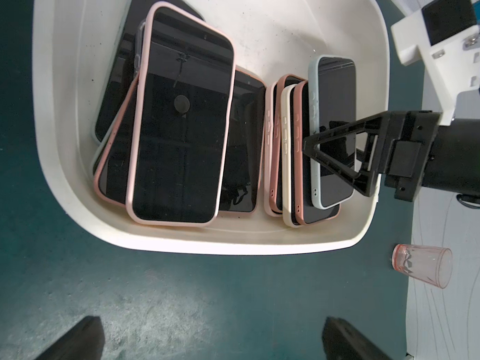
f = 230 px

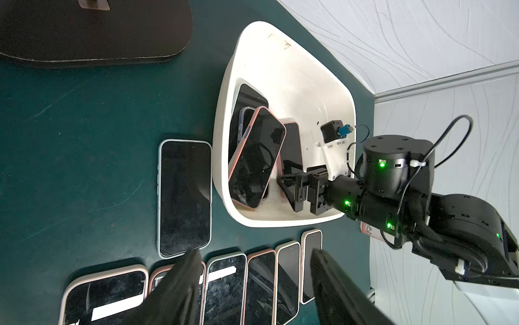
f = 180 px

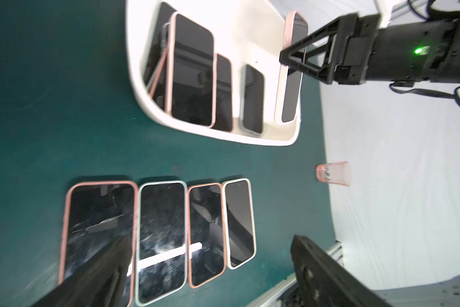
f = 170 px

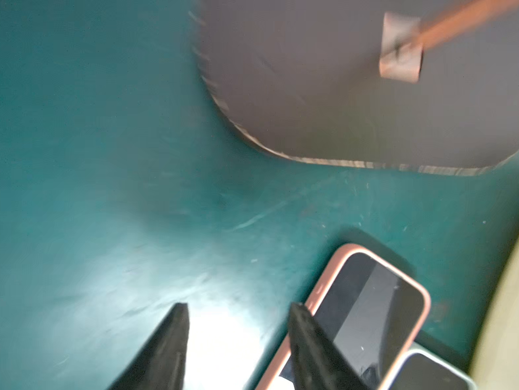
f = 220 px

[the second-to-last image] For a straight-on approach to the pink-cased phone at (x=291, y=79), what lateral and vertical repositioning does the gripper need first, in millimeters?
121 mm to the right and 58 mm up in the gripper frame.
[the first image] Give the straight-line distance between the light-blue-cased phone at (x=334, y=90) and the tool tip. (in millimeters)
264 mm away.
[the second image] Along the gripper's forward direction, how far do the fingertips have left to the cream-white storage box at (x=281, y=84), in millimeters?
340 mm more.
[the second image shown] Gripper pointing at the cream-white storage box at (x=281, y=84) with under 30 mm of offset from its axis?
Nope
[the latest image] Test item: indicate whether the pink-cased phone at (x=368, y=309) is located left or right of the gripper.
My answer: right.
